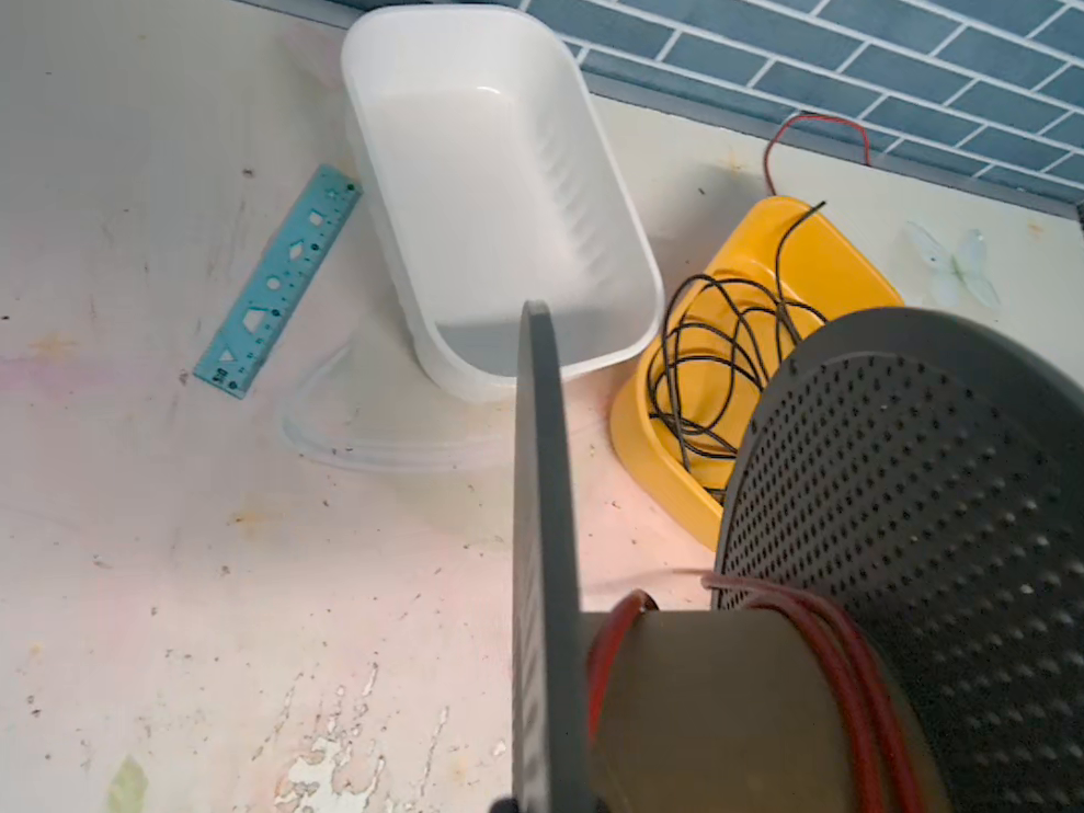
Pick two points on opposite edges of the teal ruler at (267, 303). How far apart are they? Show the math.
Physical size ≈ 15.6 cm
Endpoints: (217, 387), (344, 175)
Size in pixels = sqrt((344 - 217)^2 + (387 - 175)^2) = 247 px
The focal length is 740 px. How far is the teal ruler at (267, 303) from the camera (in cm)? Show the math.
Depth = focal length * physical size / size in pixels = 740 * 15.6 / 247 = 46.7 cm
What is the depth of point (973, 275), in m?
0.708
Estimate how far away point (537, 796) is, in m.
0.074
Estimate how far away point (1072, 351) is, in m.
0.731
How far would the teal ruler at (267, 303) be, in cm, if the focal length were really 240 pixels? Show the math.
Depth = focal length * physical size / size in pixels = 240 * 15.6 / 247 = 15.2 cm
